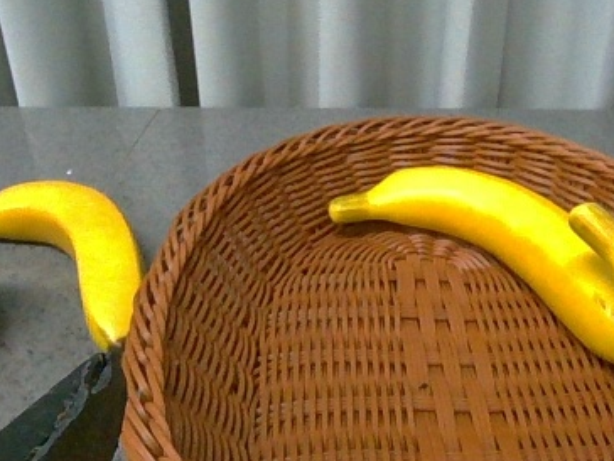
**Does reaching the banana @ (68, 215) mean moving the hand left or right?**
left

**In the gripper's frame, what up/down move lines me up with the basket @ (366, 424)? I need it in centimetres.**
14.6 centimetres down

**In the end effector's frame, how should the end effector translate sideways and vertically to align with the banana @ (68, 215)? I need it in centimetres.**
15.7 centimetres left and 12.6 centimetres down

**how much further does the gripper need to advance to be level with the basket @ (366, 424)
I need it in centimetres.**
12.2 centimetres

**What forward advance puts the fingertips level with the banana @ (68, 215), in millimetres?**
261 millimetres

